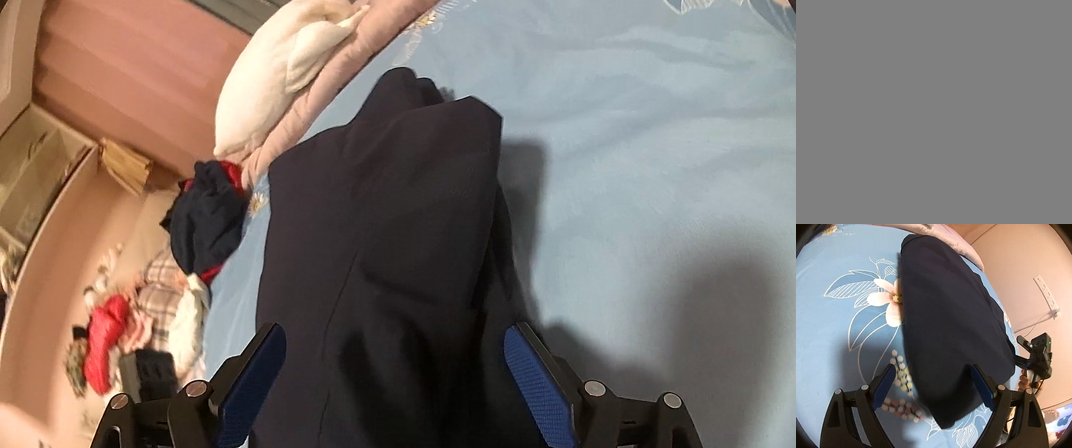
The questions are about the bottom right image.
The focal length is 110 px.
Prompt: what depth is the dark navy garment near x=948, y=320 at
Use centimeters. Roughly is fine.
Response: Approximately 13 centimeters

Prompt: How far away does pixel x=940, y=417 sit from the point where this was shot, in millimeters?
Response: Approximately 96 millimeters

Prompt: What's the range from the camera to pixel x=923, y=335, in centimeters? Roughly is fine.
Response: Approximately 12 centimeters

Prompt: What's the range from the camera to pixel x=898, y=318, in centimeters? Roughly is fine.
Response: Approximately 13 centimeters

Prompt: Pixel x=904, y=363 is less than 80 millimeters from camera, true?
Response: No

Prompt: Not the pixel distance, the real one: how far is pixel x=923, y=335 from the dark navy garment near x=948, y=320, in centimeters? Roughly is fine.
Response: Approximately 4 centimeters

